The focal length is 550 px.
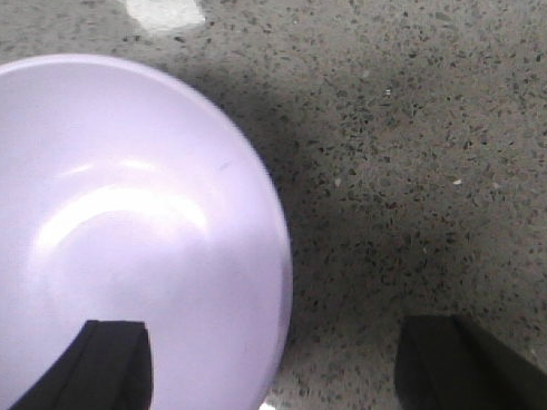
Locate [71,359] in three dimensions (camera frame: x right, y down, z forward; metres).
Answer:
(-0.034, 0.026, 0.093)

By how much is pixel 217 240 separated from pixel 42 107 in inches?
2.76

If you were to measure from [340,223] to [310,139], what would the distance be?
35 mm

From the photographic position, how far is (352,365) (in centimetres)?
20.3

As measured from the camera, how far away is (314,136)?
215 millimetres

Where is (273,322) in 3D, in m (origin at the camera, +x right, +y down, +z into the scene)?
(0.000, 0.033, 0.154)

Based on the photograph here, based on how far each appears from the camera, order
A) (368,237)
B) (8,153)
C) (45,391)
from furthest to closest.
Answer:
(368,237), (8,153), (45,391)

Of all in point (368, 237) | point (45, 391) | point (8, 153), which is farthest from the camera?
point (368, 237)

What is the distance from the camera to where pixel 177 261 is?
0.197 m

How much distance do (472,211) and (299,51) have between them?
3.58 inches

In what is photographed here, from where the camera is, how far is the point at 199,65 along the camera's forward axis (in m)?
0.221

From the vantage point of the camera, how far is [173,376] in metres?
0.185

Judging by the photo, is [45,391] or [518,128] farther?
[518,128]

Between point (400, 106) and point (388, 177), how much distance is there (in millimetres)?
28

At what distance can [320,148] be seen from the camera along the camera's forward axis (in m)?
0.214

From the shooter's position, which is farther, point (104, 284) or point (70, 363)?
point (104, 284)

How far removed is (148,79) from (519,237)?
14.3cm

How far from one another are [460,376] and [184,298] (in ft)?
0.395

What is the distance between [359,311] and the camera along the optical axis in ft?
0.673

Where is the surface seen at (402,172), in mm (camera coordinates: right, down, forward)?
(49, -12, 211)

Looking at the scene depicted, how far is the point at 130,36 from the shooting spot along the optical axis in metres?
0.224

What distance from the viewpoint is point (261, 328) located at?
0.163m

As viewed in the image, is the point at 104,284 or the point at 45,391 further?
the point at 104,284
